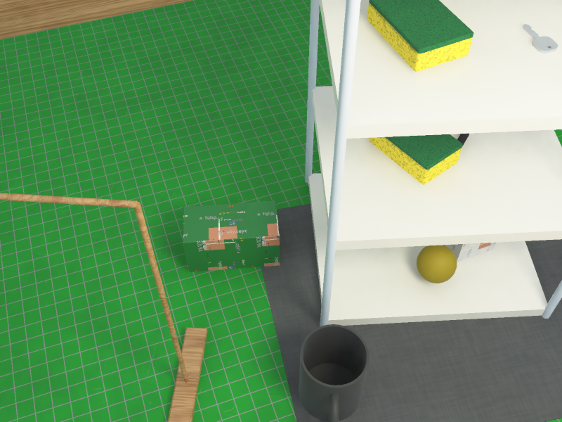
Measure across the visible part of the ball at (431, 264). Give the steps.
Actual size ≈ 5.4 cm
Endpoints: (416, 264), (456, 264)
Size in the image = 456 − 416 = 40 px
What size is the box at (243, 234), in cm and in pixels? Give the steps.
Actual size ≈ 13.7 cm
Endpoints: (182, 239), (278, 232)
Size in the image = √((278 − 182)² + (239 − 232)²) = 96 px
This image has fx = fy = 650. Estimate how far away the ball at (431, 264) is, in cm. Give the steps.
Distance from the camera = focal length × actual size / size in the image = 650 × 5.4 / 40 = 87.8 cm
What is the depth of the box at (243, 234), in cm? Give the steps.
Distance from the camera = focal length × actual size / size in the image = 650 × 13.7 / 96 = 92.8 cm
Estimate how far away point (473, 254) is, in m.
0.964
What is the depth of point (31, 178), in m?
1.102
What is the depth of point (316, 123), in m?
0.886
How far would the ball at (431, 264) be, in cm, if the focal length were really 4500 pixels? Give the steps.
Distance from the camera = focal length × actual size / size in the image = 4500 × 5.4 / 40 = 607.5 cm
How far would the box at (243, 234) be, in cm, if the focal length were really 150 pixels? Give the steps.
Distance from the camera = focal length × actual size / size in the image = 150 × 13.7 / 96 = 21.4 cm
